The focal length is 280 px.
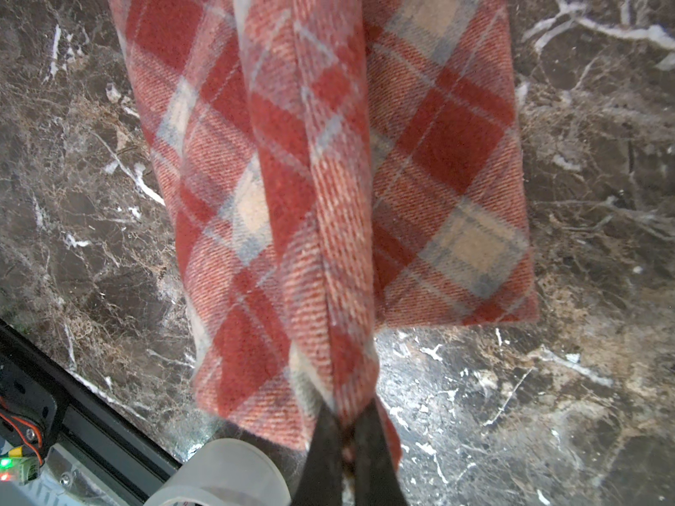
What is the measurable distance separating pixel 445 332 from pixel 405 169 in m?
0.10

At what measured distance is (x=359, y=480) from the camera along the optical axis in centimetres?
6.3

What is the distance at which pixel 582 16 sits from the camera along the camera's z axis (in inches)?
6.04

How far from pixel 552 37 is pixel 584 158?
68 mm

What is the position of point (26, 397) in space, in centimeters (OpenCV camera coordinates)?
(-28.1, 12.3, 27.1)

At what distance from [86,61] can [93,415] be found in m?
0.29

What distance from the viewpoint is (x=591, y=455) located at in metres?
0.16

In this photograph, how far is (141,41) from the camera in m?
0.20

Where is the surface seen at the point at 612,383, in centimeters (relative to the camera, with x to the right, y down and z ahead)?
(16.2, 7.1, 15.9)

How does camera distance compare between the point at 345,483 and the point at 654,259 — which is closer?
the point at 345,483

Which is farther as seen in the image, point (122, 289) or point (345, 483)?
point (122, 289)

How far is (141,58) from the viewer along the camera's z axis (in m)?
0.20

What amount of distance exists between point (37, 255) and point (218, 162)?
0.25 metres

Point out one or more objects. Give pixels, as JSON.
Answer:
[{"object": "plaid skirt", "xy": [317, 175]}]

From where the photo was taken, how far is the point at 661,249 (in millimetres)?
150

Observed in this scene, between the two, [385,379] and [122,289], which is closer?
[385,379]

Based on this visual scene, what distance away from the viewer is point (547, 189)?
0.533 ft

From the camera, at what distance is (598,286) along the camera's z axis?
15.8 centimetres
